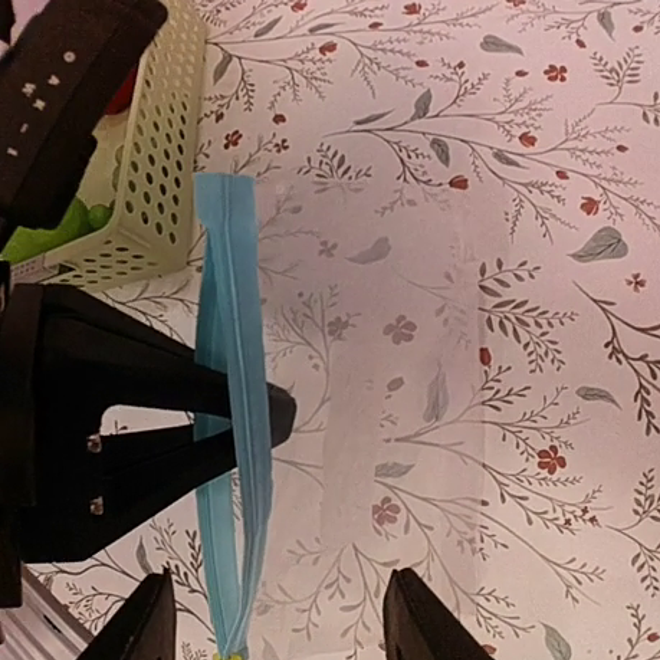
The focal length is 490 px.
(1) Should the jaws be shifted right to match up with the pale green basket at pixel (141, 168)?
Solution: Nope.
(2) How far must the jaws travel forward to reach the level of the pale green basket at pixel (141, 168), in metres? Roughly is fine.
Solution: 0.25
